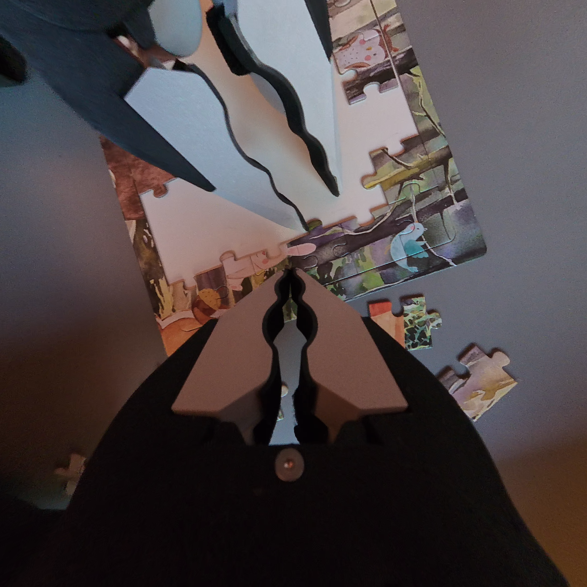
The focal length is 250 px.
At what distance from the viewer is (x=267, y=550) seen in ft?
0.131

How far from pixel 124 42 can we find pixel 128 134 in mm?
26

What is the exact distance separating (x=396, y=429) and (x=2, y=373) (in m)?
0.279

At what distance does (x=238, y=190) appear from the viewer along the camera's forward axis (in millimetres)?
116

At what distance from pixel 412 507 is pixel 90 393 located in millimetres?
219

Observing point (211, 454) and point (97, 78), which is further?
point (97, 78)

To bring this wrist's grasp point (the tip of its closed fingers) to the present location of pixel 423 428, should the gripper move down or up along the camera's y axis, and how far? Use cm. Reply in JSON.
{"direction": "down", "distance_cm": 4.6}

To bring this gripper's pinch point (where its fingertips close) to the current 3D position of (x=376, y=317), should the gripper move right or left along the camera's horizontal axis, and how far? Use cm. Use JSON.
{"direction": "right", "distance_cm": 5.3}

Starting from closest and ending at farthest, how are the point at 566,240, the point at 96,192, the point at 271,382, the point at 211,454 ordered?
1. the point at 211,454
2. the point at 271,382
3. the point at 566,240
4. the point at 96,192

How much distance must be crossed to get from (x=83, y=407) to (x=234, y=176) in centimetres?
19.7

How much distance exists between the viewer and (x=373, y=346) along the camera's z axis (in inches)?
3.28

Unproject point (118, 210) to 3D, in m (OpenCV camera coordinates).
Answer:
(-0.124, -0.059, 0.175)

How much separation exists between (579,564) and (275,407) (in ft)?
0.633

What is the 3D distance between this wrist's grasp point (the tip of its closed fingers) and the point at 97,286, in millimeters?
142

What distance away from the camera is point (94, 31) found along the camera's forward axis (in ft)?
0.229

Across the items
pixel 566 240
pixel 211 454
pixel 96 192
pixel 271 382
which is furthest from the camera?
pixel 96 192

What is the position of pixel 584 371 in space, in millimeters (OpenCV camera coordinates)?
(165, 44, 140)

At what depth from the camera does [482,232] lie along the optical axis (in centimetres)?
14.7

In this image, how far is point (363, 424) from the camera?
0.204 feet

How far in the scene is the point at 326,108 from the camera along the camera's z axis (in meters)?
0.112

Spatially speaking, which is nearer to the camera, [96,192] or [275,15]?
[275,15]

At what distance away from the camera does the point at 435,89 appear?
0.149m

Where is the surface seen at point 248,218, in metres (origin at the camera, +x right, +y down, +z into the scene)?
(-0.030, -0.050, 0.164)

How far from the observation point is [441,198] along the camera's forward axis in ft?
0.489

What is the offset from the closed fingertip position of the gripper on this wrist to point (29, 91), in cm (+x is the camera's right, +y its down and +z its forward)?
(-19.5, -13.7, 3.0)

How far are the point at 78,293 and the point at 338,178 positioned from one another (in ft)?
0.650

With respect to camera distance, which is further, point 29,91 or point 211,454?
point 29,91
